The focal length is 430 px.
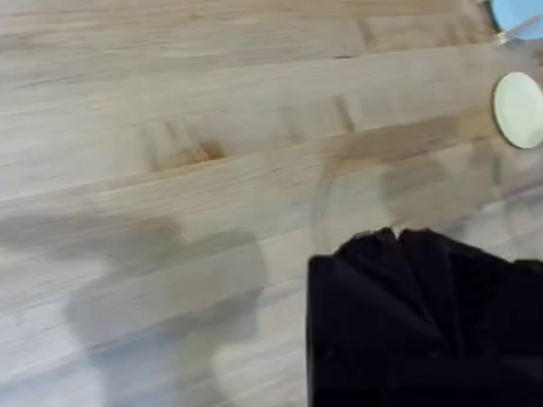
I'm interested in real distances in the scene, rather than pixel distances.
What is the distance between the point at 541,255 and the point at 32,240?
645 millimetres

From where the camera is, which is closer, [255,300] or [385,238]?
[385,238]

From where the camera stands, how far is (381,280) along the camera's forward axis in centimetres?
15.4

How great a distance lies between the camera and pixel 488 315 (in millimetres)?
135

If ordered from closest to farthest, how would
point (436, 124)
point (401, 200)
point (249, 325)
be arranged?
point (249, 325)
point (401, 200)
point (436, 124)

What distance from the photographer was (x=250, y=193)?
1.463 ft

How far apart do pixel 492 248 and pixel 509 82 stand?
0.245m

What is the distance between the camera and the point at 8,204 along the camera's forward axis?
0.366m

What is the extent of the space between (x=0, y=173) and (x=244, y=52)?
0.254 m

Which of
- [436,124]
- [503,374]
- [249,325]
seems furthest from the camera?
[436,124]

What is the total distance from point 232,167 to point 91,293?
0.174 meters

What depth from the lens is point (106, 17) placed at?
41.1 cm

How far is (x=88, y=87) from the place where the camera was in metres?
0.398

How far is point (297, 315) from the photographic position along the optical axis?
452 millimetres

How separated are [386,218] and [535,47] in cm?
40.5

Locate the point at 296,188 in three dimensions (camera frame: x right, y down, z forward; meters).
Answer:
(0.027, -0.016, 0.467)

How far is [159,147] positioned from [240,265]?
0.139 meters

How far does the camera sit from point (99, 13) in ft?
1.341

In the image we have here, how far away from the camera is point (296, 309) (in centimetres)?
45.2

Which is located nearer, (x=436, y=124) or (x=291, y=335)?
(x=291, y=335)

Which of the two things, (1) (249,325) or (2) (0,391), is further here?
(1) (249,325)

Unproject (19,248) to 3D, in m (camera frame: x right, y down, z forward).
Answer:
(-0.206, 0.037, 0.365)

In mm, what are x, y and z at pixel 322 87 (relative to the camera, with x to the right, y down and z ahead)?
(59, -134, 492)
